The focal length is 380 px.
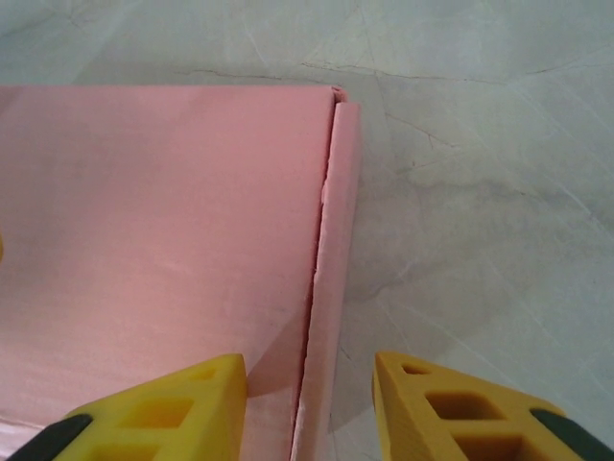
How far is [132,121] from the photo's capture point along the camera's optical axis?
112mm

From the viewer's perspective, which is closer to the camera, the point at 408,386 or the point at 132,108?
the point at 408,386

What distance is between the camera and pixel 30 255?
11.1 cm

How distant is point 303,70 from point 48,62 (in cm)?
12.4

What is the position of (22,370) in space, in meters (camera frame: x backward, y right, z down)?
(-0.105, -0.079, 0.039)

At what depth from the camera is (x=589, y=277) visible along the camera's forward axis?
0.387 feet

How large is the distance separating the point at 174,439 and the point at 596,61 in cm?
16.4

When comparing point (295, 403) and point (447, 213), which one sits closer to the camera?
point (295, 403)

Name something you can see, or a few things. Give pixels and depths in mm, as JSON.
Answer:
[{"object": "paper box", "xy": [162, 240], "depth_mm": 104}, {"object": "bare table", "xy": [499, 192], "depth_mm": 127}]

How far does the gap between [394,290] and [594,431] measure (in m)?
0.07

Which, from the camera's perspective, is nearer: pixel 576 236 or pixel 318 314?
pixel 318 314

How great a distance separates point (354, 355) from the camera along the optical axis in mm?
129

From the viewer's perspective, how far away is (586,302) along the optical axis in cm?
11.7

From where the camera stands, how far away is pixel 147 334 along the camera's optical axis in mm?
100

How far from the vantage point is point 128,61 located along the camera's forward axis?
0.545ft

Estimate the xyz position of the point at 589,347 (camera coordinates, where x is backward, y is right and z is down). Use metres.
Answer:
(-0.115, 0.089, 0.036)

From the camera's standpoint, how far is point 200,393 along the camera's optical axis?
71 mm

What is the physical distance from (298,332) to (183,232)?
0.135 feet
